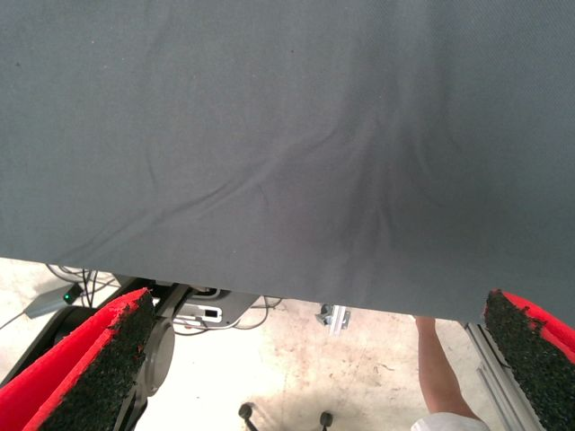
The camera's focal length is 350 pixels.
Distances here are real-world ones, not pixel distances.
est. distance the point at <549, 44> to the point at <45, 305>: 1.744 m
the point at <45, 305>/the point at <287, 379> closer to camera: The point at <45, 305>
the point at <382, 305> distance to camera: 0.278 m
